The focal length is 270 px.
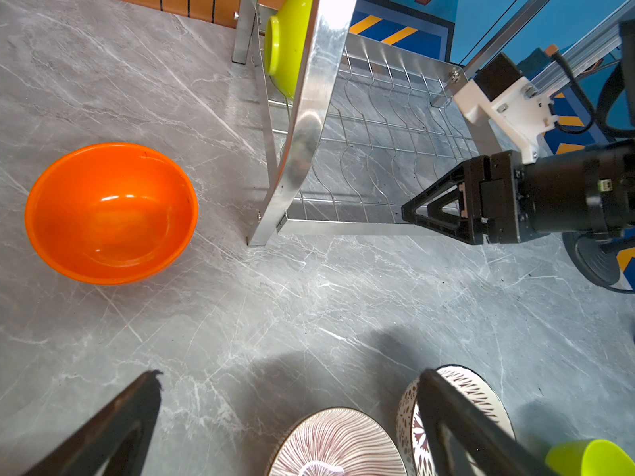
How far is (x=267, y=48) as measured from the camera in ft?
0.974

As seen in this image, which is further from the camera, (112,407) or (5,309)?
(5,309)

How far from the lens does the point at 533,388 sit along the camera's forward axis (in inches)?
14.52

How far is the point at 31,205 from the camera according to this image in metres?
0.161

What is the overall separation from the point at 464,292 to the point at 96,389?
16.24 inches

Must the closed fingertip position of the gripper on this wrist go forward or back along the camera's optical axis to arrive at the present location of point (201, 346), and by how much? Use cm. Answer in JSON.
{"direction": "forward", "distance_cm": 13.1}

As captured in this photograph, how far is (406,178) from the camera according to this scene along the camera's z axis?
0.423 metres

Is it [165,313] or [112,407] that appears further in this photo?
[165,313]

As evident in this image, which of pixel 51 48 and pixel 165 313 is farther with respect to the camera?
pixel 51 48

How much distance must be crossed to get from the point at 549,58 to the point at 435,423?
0.274 m

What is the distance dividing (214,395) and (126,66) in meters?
0.354

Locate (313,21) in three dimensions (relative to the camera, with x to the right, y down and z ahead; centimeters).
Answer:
(-0.2, -10.0, 13.0)

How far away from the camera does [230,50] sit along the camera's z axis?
1.219 feet

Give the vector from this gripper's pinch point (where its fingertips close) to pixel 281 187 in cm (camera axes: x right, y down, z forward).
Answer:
(-1.7, -8.3, 9.6)

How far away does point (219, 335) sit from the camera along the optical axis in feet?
0.772

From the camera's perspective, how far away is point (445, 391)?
8.9 cm

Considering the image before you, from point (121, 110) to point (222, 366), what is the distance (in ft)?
0.902

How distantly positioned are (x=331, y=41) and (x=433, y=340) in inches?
12.29

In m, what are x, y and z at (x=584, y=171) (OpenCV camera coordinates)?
(0.184, -0.044, 0.205)

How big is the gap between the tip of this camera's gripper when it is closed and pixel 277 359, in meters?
0.167

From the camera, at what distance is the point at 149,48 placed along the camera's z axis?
12.44 inches

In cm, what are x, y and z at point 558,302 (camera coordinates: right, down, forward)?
(37.3, 9.3, 45.8)

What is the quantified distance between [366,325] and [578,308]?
1.309ft

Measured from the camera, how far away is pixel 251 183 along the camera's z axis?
1.007 ft

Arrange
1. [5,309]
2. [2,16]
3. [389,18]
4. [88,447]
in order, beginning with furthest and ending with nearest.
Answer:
1. [389,18]
2. [2,16]
3. [5,309]
4. [88,447]

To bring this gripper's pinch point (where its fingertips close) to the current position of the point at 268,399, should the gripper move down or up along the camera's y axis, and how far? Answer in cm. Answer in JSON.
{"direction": "down", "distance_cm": 8.5}

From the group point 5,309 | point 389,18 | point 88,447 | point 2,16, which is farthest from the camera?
point 389,18
